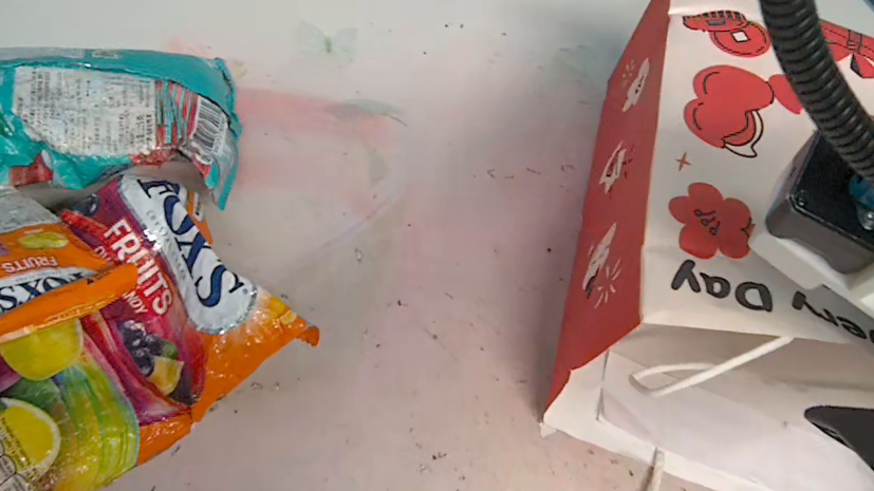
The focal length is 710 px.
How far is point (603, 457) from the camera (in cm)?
37.2
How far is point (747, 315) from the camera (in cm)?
26.9
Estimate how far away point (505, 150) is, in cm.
48.5
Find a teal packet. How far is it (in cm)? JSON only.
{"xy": [36, 117], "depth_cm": 31.9}
